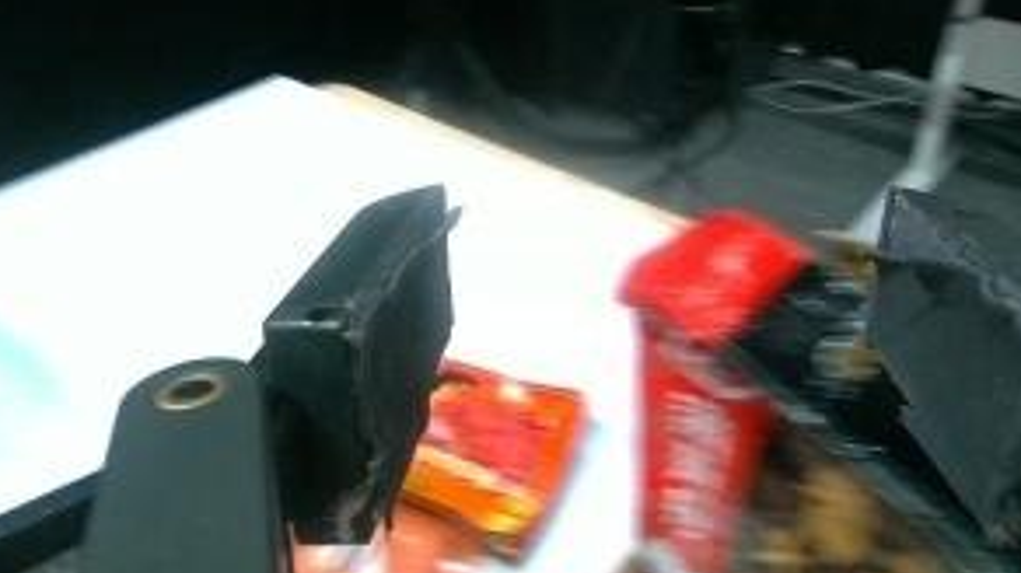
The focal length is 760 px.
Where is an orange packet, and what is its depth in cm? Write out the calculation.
Pixel: (498, 448)
Endpoints: (471, 526), (518, 383)
Size in the image = sqrt((518 - 471)^2 + (526 - 383)^2) = 151 px
Physical size ≈ 7.5 cm
Distance = focal length * physical size / size in the image = 760 * 7.5 / 151 = 37.7 cm
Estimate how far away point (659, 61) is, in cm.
172.2
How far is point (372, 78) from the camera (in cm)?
172.4
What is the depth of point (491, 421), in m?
0.378
